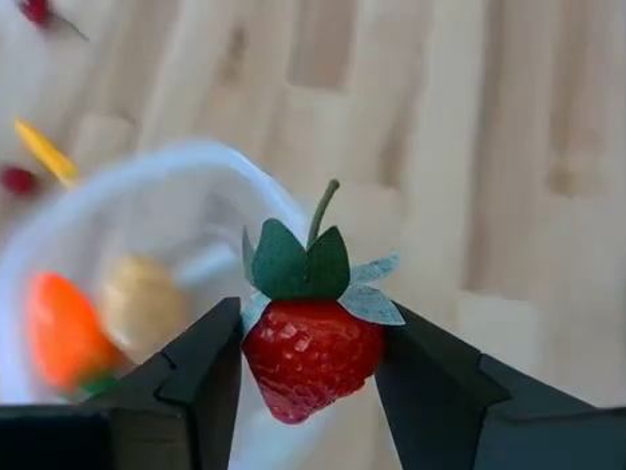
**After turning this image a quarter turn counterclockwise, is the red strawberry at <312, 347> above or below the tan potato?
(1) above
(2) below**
1

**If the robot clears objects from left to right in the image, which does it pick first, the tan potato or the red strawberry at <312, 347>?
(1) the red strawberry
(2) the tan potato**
2

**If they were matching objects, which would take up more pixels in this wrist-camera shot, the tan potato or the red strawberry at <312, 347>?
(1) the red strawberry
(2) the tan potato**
1

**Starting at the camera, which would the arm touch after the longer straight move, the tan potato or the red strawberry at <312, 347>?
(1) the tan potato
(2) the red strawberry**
1

